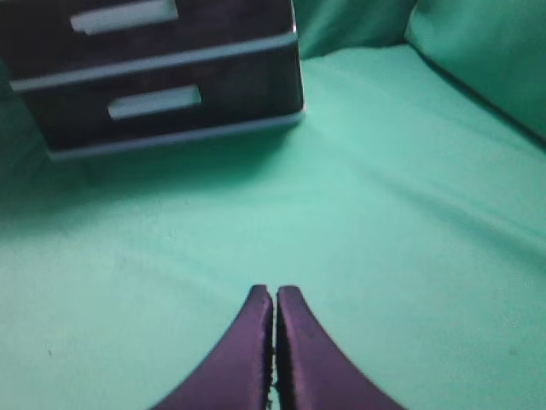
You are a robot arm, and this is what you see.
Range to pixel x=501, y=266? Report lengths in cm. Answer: The depth is 28.8 centimetres.
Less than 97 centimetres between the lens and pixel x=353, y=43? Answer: Yep
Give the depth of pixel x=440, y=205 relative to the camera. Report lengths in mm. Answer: Estimated at 347 millimetres.
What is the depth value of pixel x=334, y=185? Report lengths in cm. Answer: Roughly 39.3 centimetres from the viewpoint.
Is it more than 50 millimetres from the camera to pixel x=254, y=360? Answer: Yep
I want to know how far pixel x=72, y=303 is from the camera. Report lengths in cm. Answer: That's 32.8 centimetres.
